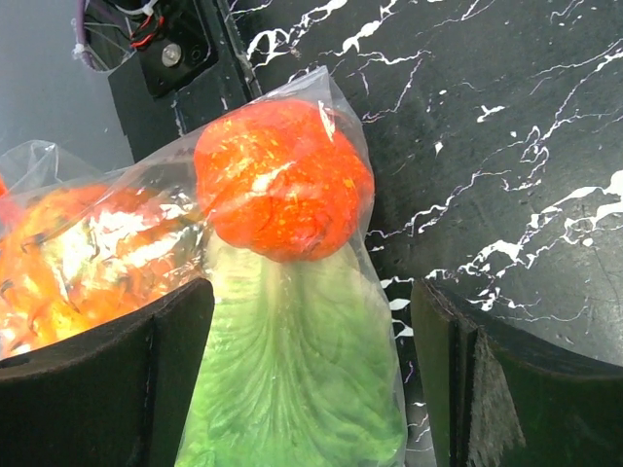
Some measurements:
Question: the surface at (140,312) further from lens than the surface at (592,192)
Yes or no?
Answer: no

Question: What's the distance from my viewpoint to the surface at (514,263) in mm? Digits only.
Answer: 230

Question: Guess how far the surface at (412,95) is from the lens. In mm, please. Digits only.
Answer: 264

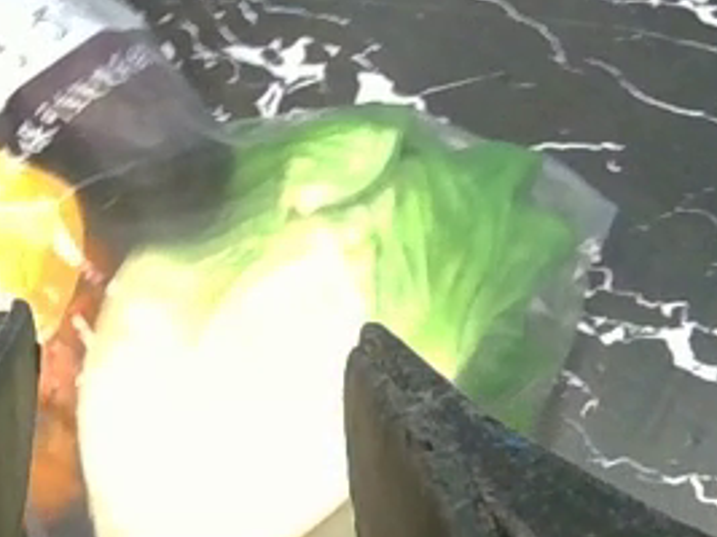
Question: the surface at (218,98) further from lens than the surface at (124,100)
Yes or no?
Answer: yes

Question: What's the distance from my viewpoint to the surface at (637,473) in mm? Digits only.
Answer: 378

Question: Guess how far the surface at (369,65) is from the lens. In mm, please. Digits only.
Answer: 435

